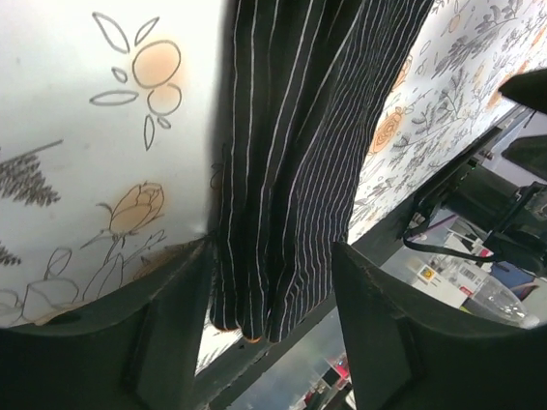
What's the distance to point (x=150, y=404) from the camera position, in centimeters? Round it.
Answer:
8
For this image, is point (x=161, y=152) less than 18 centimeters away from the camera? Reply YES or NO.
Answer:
YES
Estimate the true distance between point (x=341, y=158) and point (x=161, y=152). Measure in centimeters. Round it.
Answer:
8
